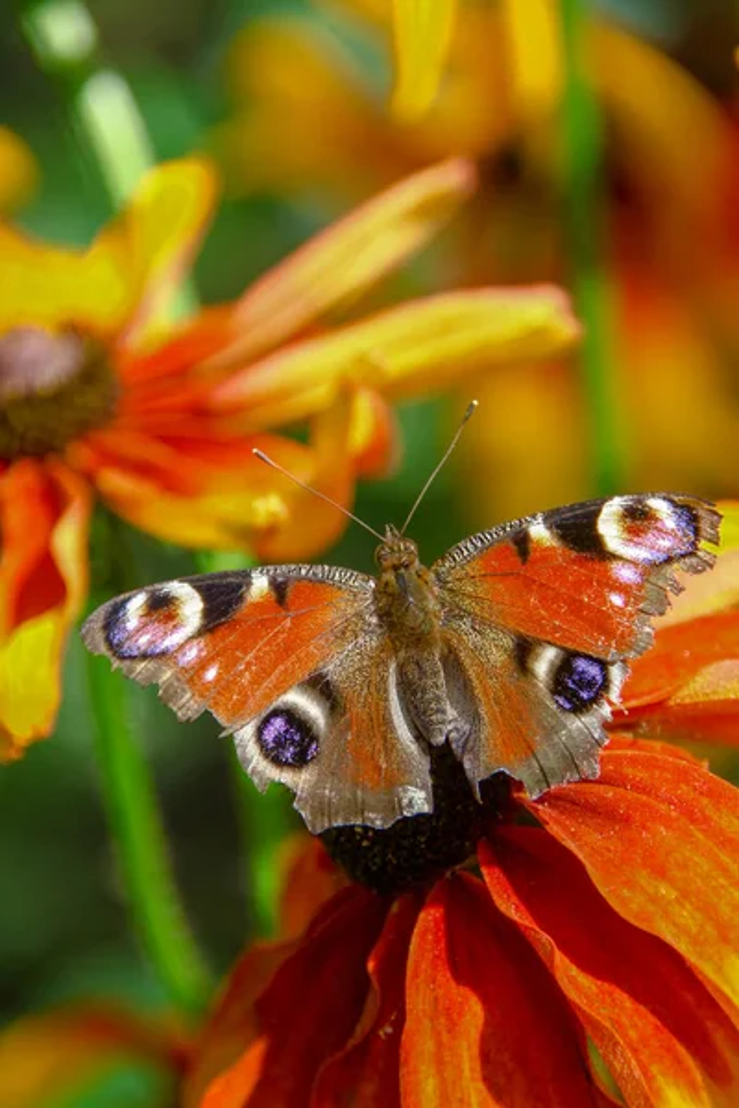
The longest visible dimension of the butterfly is 5.3 cm.
The yellow petal @ <405, 351> sits 34.3 cm from the camera.
Measured point to point, the yellow petal @ <405, 351> and the flower center @ <422, 833> are 5.5 cm apart.
